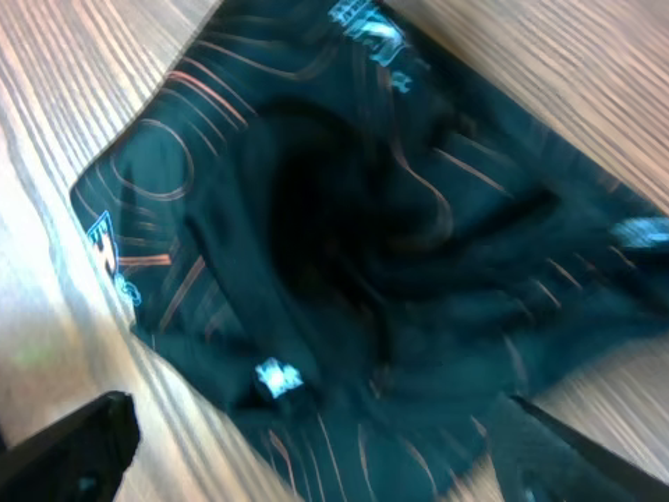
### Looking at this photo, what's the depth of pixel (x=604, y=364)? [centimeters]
18.0 centimeters

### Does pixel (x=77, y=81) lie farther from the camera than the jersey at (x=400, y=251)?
Yes

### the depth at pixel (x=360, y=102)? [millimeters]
191 millimeters

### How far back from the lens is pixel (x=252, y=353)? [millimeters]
209 millimeters

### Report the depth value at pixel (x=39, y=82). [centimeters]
28.2 centimeters

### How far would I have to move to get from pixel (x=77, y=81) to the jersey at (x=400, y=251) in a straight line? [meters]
0.229 meters

